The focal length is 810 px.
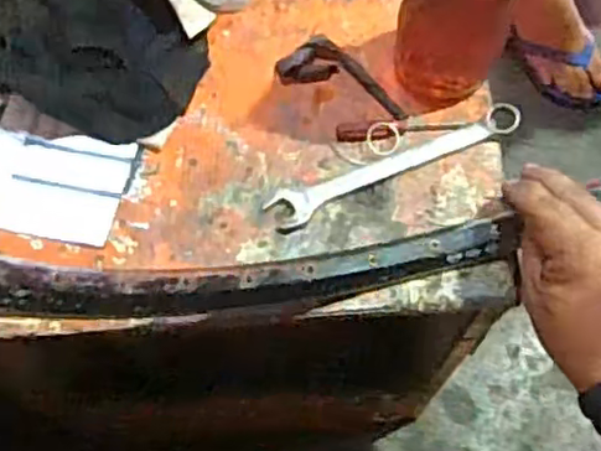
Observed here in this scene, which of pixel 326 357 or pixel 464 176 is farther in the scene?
pixel 326 357

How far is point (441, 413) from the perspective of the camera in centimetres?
100.1

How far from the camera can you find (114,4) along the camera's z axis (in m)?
0.625

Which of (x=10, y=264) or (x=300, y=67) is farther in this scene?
(x=300, y=67)

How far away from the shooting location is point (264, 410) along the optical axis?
3.273 feet

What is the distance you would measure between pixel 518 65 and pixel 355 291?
75.3cm

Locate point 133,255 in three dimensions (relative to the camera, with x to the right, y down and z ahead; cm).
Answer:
(-12.1, 2.2, 58.5)

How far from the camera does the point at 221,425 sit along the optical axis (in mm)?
986

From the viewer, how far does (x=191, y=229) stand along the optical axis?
597mm

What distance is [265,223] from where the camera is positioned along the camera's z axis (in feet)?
1.965

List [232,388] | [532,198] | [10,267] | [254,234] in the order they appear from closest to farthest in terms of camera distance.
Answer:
[10,267] → [532,198] → [254,234] → [232,388]

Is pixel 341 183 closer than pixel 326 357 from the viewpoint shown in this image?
Yes

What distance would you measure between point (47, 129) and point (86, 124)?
0.114 feet

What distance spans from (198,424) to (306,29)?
0.525 metres

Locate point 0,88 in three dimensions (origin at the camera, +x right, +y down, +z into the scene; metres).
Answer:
(-0.224, -0.102, 0.610)

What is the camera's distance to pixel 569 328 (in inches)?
19.40

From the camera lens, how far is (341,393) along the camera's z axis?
3.305ft

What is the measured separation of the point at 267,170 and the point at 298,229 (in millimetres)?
56

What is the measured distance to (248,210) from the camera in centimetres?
60.4

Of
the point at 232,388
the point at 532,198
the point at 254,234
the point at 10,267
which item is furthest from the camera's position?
the point at 232,388

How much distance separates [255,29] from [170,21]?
0.241 feet

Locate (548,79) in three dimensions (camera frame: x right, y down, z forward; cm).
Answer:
(36.2, -21.3, 117.9)

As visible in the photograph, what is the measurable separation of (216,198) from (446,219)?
0.565ft
